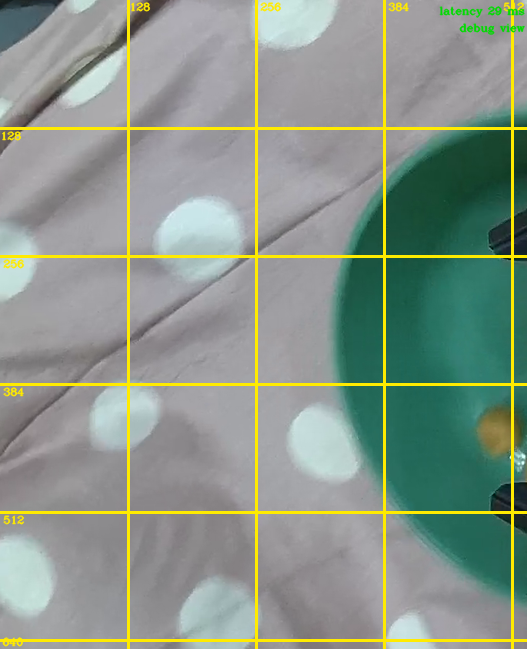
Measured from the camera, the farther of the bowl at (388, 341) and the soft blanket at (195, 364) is the soft blanket.
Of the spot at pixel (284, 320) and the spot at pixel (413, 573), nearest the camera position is the spot at pixel (413, 573).
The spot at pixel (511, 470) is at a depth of 22.6 centimetres.
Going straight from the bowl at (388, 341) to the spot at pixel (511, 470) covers 10.2 centimetres.
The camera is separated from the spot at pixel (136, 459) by 39.9 centimetres.
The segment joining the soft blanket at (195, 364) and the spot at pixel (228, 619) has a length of 22.0 centimetres.
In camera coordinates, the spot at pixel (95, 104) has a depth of 35.1 centimetres.
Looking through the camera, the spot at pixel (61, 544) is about 34.4 centimetres away.
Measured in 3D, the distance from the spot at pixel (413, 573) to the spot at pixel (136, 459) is 25.1 centimetres.
